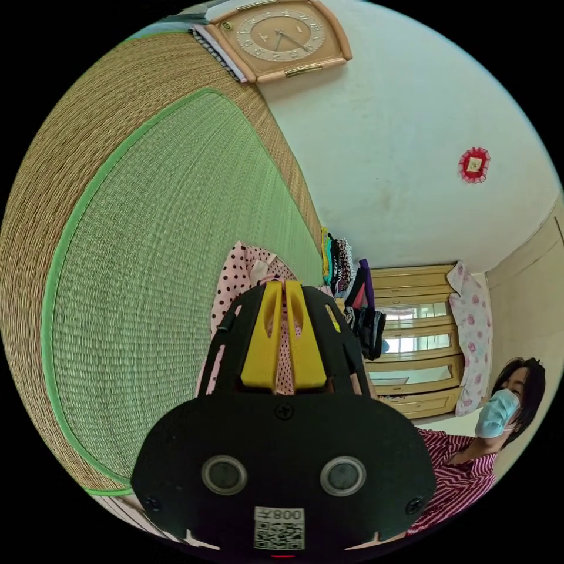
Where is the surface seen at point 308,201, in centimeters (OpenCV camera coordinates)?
(16.2, -58.3, 102.8)

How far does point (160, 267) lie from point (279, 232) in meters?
0.45

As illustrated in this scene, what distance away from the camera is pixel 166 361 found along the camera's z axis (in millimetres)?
189

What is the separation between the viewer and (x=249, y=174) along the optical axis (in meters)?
0.41

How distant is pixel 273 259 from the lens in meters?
0.50

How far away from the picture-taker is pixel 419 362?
1632 millimetres

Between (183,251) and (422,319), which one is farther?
(422,319)

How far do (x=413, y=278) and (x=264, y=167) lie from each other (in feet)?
7.95

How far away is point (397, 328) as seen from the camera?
190.7 centimetres

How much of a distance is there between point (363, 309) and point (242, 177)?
1621 millimetres

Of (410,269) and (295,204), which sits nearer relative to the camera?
(295,204)

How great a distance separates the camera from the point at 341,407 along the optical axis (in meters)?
0.05

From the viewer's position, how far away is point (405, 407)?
1455 mm

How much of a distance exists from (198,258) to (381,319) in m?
1.73

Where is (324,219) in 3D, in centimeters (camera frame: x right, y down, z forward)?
(35.6, -59.7, 136.2)

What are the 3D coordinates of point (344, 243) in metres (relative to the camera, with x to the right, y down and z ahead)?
(0.529, -0.383, 1.365)

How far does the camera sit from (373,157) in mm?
723

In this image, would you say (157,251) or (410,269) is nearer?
(157,251)

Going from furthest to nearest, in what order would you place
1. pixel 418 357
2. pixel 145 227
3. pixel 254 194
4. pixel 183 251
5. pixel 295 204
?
pixel 418 357
pixel 295 204
pixel 254 194
pixel 183 251
pixel 145 227

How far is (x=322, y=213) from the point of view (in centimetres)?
129.8

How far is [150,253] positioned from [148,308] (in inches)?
2.92

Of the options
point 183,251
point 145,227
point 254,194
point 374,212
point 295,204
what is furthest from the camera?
point 374,212

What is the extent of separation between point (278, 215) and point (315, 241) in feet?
2.11
